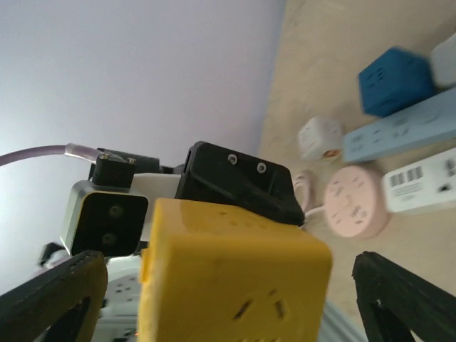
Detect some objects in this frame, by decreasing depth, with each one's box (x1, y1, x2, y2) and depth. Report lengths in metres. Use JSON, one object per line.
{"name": "small white box", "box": [298, 117, 343, 160], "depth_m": 0.440}
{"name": "blue box", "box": [358, 47, 436, 118], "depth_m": 0.306}

